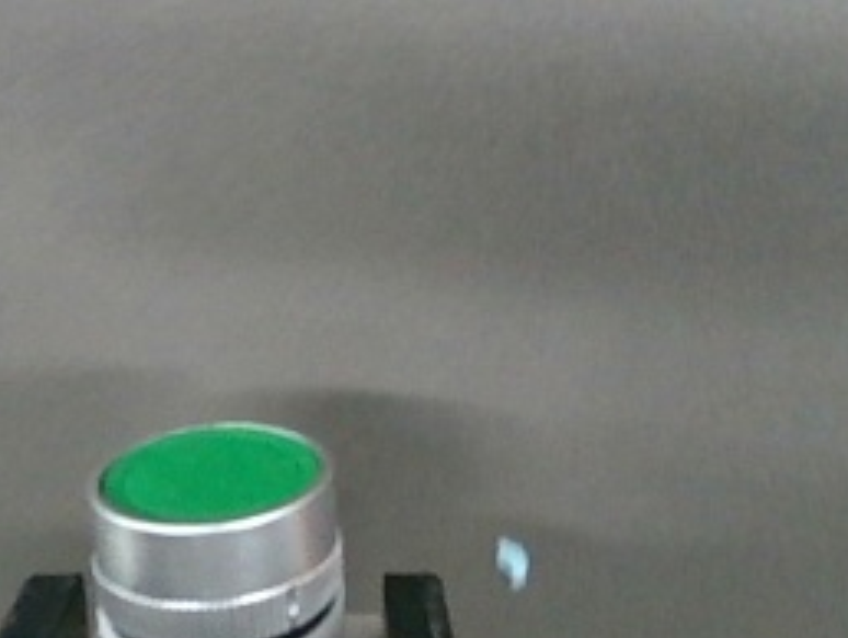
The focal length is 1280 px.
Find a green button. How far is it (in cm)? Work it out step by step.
Position in the image: (198, 471)
Edges: (103, 473), (320, 473)
Size in the image = 320 - 103 = 217 px
Real size ≈ 2.4 cm
Depth = focal length · real size / size in the image = 1280 · 2.4 / 217 = 14.2 cm
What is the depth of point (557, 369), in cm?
17.8
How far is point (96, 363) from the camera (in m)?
0.181
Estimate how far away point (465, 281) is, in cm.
17.5
